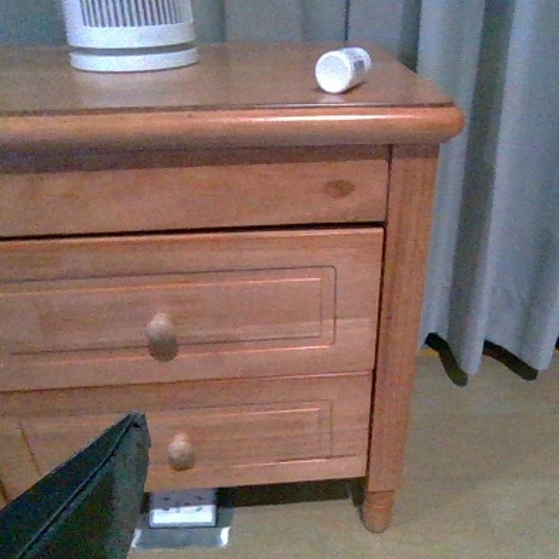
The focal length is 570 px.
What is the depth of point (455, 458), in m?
0.81
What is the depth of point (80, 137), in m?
0.39
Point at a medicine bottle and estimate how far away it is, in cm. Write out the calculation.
Position in the image: (342, 70)
Edge pixels: (336, 50), (349, 89)
Size in the image = sqrt((349 - 336)**2 + (89 - 50)**2) = 41 px
Actual size ~ 3.0 cm
Depth = focal length * actual size / size in the image = 570 * 3.0 / 41 = 41.7 cm
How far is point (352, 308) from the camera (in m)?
0.50
